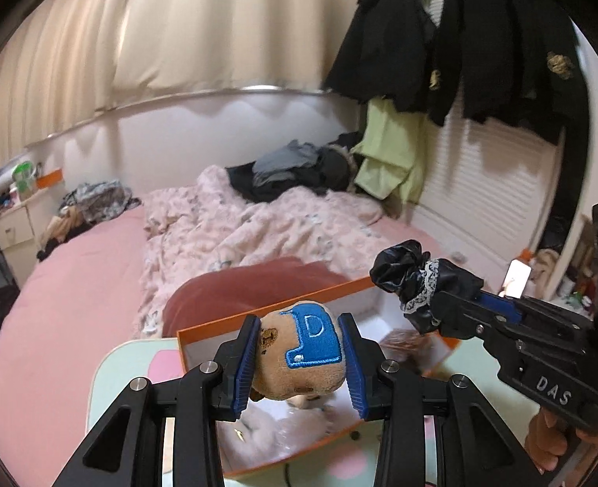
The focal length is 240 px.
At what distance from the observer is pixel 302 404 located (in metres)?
0.184

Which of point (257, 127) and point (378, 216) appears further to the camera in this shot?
point (257, 127)

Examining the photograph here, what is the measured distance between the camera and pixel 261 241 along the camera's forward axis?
1.934 ft

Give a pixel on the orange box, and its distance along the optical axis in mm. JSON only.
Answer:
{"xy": [354, 287], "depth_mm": 259}

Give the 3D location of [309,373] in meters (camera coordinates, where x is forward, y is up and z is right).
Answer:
(0.093, -0.056, 0.004)

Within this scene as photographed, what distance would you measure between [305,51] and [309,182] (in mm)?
752

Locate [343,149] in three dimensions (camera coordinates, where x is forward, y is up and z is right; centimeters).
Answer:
(116.3, 48.3, 22.7)

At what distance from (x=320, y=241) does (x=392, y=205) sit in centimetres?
63.5

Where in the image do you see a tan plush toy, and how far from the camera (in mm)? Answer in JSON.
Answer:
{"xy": [299, 361], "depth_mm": 95}

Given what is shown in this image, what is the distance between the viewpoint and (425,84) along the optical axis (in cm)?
60.9

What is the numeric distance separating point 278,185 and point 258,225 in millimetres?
428

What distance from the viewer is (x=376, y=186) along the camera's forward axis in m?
1.046

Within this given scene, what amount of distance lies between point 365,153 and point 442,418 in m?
1.079

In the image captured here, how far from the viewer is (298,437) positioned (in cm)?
16.0

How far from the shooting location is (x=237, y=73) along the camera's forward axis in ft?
3.183

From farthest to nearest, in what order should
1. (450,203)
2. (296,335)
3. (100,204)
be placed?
(100,204) > (450,203) > (296,335)

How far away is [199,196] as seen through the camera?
0.851m

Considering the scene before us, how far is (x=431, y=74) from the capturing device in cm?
57.6
